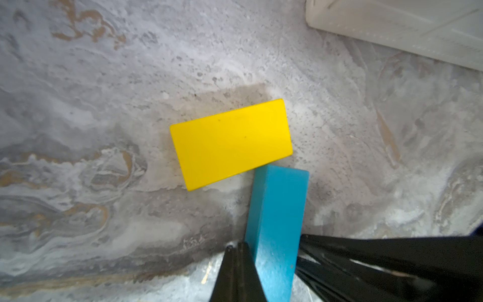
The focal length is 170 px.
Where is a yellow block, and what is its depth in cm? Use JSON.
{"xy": [232, 142], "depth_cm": 8.2}
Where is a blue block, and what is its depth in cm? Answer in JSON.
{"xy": [280, 185], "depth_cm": 9.0}
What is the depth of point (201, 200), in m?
0.096
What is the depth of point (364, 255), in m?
0.091
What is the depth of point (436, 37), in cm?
11.5
